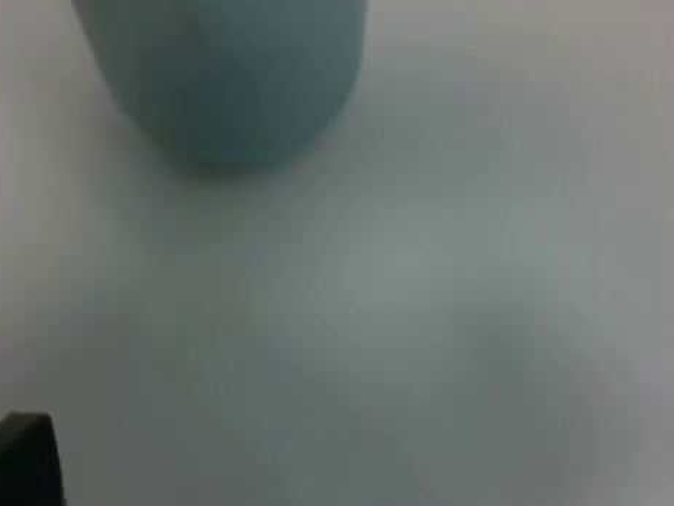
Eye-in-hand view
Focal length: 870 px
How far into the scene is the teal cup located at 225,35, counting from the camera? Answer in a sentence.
Seen from the camera, the teal cup located at 225,35 lies at a depth of 17.7 cm.

